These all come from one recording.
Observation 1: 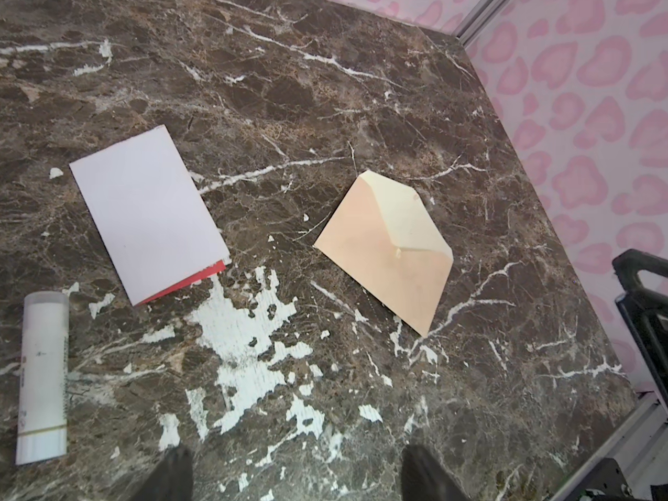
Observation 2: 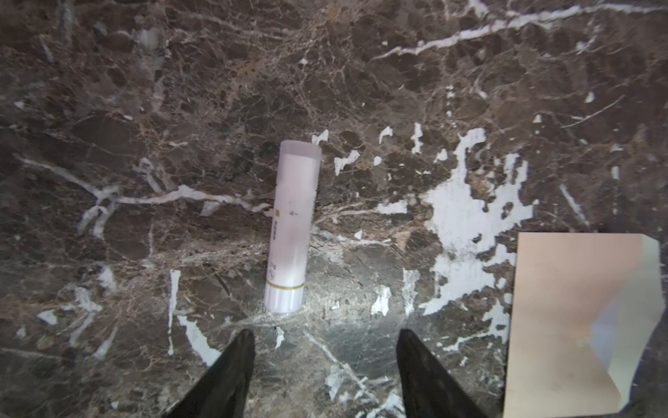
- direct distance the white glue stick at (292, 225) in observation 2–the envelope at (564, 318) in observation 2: 26.3 cm.
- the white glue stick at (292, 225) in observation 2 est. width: 2.3 cm.
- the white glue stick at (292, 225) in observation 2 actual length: 9.6 cm.
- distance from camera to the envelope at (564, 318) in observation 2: 21.3 cm.
